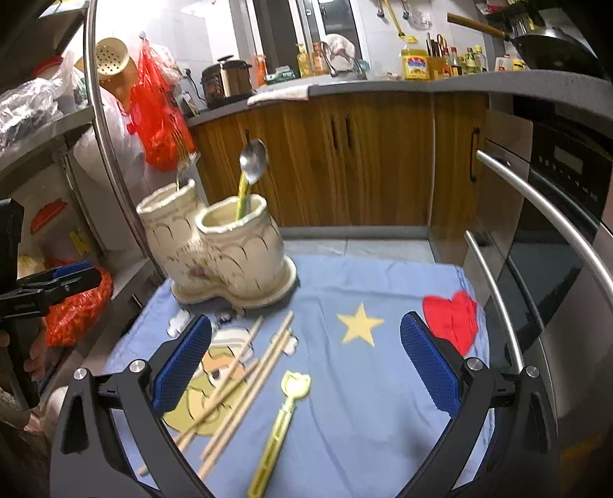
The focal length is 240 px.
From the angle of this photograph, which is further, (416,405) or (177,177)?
(177,177)

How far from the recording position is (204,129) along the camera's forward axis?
1.009 m

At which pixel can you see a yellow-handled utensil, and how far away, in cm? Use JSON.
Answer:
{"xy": [282, 418], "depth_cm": 16.4}

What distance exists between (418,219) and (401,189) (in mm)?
188

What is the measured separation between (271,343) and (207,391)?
0.089m

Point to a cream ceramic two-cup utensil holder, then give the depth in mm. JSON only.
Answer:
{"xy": [226, 253], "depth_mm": 226}

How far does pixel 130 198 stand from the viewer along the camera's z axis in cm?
45.9

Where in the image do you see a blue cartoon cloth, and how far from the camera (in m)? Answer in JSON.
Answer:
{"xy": [364, 368], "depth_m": 0.196}

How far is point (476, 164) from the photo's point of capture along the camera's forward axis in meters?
0.460

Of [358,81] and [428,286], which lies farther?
[358,81]

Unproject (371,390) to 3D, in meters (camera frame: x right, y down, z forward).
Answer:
(0.060, 0.122, 0.174)

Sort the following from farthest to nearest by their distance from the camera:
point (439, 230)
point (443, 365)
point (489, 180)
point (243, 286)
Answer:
point (439, 230) > point (489, 180) > point (243, 286) > point (443, 365)

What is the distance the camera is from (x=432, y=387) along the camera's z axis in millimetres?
71

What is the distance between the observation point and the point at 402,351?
0.654 ft

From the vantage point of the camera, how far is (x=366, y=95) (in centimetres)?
78.1

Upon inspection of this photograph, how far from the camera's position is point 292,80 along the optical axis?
1246 millimetres

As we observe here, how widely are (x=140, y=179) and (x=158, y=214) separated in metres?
0.724

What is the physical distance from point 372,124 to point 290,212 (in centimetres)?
60.4

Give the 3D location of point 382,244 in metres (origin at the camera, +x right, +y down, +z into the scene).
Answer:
(0.407, -0.037, 1.175)

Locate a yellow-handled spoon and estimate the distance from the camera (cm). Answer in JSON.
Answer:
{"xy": [251, 161], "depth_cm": 25.5}

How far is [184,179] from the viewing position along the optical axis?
26.4 cm
